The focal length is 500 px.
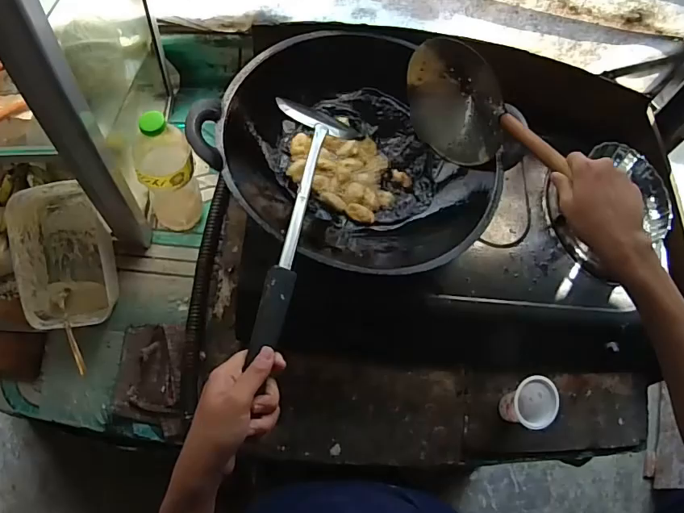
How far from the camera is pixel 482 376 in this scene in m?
0.72

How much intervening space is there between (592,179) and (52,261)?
2.326 ft

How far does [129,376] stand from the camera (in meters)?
0.62

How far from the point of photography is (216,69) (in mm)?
821

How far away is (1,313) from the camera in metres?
0.63

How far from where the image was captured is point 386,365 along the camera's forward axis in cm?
70.1

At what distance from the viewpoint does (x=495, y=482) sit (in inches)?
54.69

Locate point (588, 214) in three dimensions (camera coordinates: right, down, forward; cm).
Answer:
(21.2, -3.5, 38.6)

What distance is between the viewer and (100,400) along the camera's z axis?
621 millimetres

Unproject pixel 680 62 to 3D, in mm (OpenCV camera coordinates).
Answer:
(626, -336, 690)

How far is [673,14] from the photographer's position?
1.919 feet

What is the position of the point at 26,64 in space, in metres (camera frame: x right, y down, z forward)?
(-0.256, -0.163, 0.328)

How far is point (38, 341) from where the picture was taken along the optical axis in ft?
2.08

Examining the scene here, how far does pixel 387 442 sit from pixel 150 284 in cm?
41.5

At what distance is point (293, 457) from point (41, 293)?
1.428 feet
